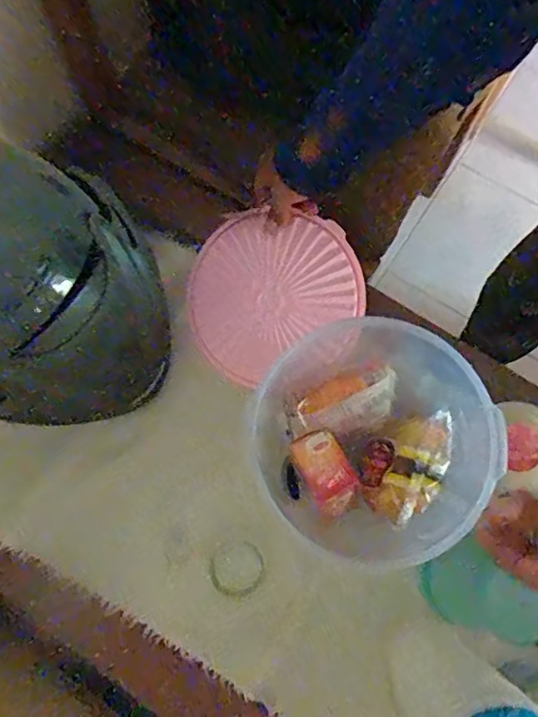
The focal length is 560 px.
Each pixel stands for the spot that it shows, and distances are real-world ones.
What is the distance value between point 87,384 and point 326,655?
394mm

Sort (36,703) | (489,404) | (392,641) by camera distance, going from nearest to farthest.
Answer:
(489,404) → (36,703) → (392,641)

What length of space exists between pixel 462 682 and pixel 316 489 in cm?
28.1

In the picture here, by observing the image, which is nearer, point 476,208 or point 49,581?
point 49,581

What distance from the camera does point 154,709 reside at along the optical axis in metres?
0.564

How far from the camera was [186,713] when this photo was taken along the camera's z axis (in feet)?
1.853

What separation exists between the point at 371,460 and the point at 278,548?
0.173m

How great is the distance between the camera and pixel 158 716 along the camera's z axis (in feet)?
1.842

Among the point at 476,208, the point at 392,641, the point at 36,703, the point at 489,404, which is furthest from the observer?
the point at 476,208

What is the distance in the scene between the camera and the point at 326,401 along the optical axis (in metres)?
0.545

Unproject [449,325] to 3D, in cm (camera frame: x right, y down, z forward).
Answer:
(39.5, -7.2, 121.7)

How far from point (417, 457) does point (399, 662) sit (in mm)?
251

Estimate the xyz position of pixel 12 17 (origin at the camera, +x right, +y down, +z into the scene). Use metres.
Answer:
(-0.194, -0.258, 0.420)

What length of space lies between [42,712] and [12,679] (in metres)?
0.043

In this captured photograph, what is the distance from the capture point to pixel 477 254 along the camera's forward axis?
121.1cm

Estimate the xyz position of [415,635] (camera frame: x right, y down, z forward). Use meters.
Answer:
(0.159, 0.302, 0.605)

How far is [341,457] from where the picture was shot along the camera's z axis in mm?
499

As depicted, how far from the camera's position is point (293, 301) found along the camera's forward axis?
1.968ft

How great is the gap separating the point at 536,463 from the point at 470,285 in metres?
0.739

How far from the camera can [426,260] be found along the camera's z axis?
122.7 cm

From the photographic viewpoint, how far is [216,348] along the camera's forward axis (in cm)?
64.7

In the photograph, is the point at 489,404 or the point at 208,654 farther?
the point at 208,654

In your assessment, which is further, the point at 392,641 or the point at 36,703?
the point at 392,641
